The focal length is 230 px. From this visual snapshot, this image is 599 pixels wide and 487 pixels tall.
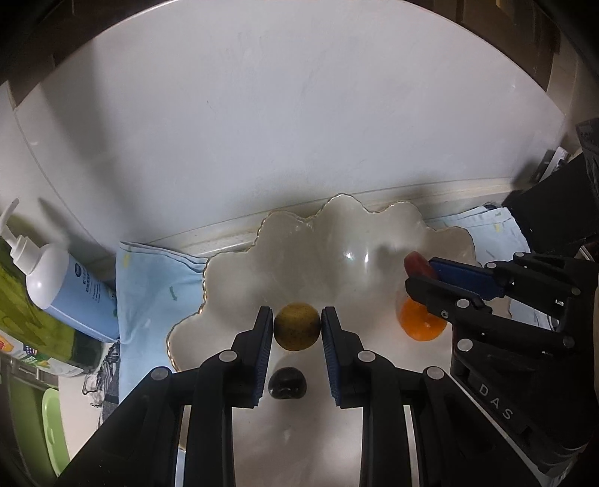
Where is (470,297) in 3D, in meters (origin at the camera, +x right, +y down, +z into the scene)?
(0.088, 0.021, 0.090)

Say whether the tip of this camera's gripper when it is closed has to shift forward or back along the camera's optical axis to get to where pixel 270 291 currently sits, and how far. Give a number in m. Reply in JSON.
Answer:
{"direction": "forward", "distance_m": 0.060}

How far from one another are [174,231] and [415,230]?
22.1 cm

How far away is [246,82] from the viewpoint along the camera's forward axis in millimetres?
107

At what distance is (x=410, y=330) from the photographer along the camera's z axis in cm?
17.0

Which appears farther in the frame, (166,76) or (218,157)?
(218,157)

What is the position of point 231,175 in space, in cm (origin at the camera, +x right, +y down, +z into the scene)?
(-4.9, -5.9, 16.2)

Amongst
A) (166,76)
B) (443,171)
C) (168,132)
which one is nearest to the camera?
(166,76)

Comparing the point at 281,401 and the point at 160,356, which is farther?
the point at 160,356

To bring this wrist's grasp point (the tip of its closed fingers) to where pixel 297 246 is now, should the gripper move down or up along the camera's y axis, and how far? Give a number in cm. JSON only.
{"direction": "up", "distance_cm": 4.1}

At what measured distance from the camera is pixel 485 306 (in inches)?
3.27

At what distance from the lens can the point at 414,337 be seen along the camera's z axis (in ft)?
0.563

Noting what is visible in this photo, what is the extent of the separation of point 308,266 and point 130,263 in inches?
6.52

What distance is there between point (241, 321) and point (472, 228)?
305 mm

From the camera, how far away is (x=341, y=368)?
7.3 centimetres

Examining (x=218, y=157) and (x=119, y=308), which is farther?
(x=119, y=308)

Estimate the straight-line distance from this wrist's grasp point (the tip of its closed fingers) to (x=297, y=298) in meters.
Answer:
0.071

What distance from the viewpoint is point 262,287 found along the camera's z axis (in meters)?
0.187

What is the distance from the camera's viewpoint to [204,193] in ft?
0.549

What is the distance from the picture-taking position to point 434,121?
6.12 inches

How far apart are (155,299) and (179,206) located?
0.101 m

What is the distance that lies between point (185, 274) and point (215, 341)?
0.079 m

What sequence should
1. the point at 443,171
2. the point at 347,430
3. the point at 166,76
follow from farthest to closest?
the point at 443,171
the point at 347,430
the point at 166,76

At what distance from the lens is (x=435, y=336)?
0.161m

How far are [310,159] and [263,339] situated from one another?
0.137 meters

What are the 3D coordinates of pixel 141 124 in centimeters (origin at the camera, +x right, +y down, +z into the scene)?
(-9.8, -8.2, 10.4)

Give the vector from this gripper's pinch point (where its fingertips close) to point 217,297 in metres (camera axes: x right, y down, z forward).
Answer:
(-0.058, -0.003, 0.030)
